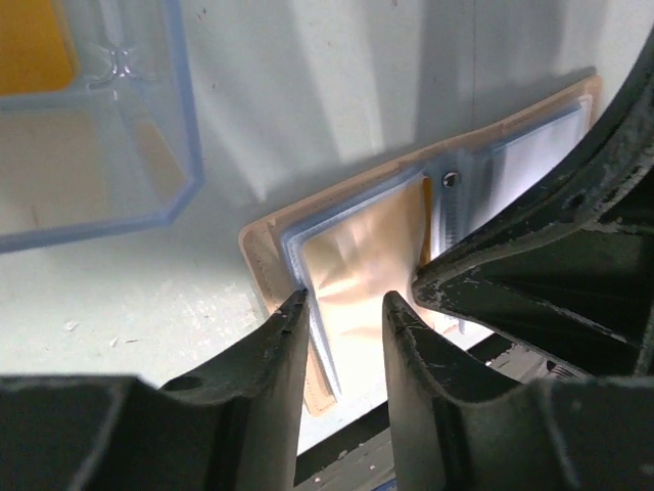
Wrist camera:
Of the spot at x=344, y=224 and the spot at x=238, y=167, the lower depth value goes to the spot at x=238, y=167.
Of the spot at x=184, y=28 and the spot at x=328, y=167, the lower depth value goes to the spot at x=184, y=28.
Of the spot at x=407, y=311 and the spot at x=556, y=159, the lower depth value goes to the spot at x=407, y=311.
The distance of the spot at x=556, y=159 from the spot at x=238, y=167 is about 12.8 cm.
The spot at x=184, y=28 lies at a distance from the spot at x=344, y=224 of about 7.5 cm.
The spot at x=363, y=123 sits 13.5 cm from the camera.
